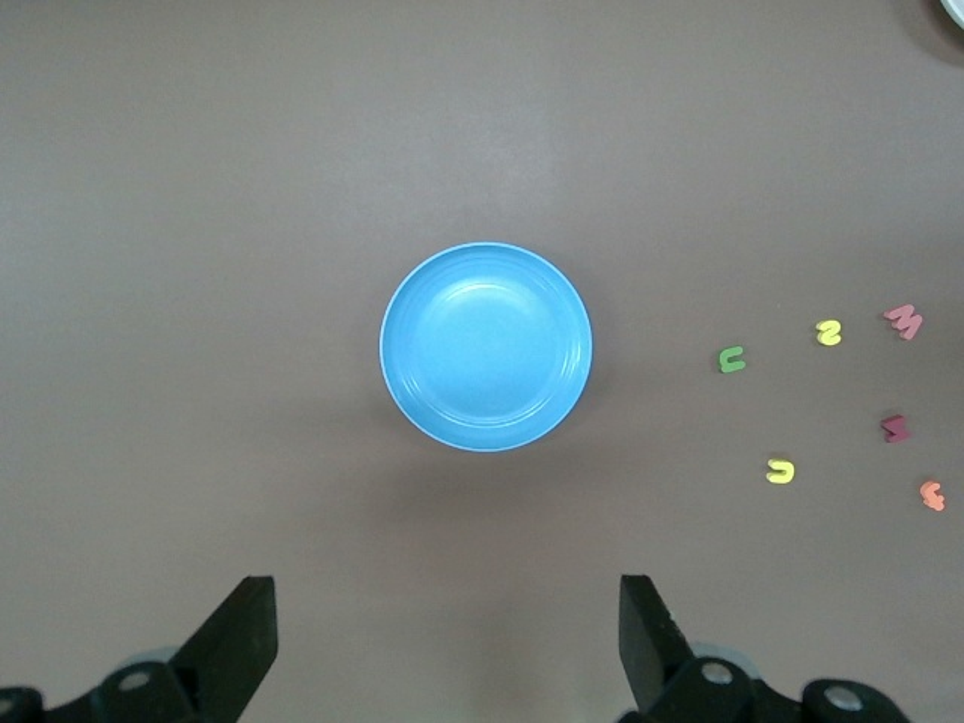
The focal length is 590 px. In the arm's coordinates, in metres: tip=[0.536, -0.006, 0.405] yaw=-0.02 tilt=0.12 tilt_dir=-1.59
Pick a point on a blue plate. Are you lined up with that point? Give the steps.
Blue plate: at (487, 338)
Going straight down, the gripper lands at: (475, 345)
Error right in the picture ≈ 0.011 m
Error up in the picture ≈ 0.007 m
Picture right, in the arm's axes = (cos(yaw), sin(yaw)) = (cos(-0.02), sin(-0.02)) = (1.000, -0.020)
Picture up, in the arm's axes = (-sin(yaw), cos(yaw)) = (0.020, 1.000)
Move = error right * picture right + error up * picture up = 0.011 * (1.000, -0.020) + 0.007 * (0.020, 1.000) = (0.011, 0.007) m
Target = tip + move = (0.536, -0.006) + (0.011, 0.007) = (0.547, 0.001) m
Length of the move = sqrt(0.011^2 + 0.007^2) = 0.013 m
Lined up (within 0.02 m)? 0.013 < 0.02, so yes
